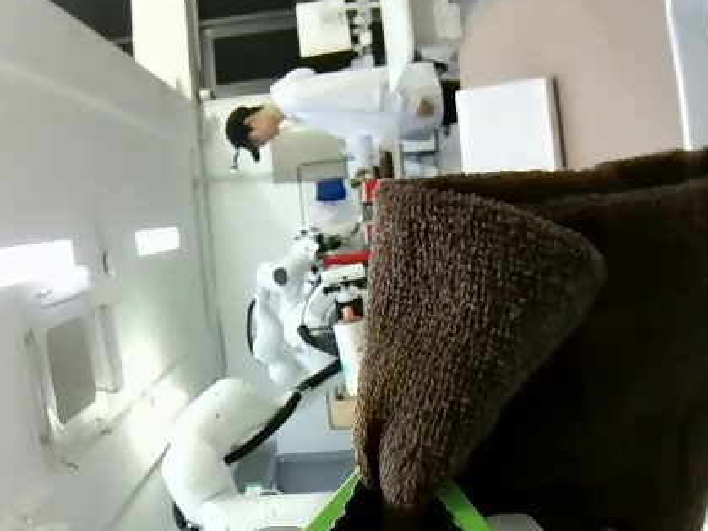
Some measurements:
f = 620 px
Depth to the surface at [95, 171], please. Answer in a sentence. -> Measured from the camera, the surface at [95, 171] is 334 cm away.
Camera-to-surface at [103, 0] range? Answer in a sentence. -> The surface at [103, 0] appears at a camera distance of 460 cm.
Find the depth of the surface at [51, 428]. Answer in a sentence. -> In this image, the depth of the surface at [51, 428] is roughly 255 cm.
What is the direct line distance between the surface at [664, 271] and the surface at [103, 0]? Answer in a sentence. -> The distance from the surface at [664, 271] to the surface at [103, 0] is 545 cm.
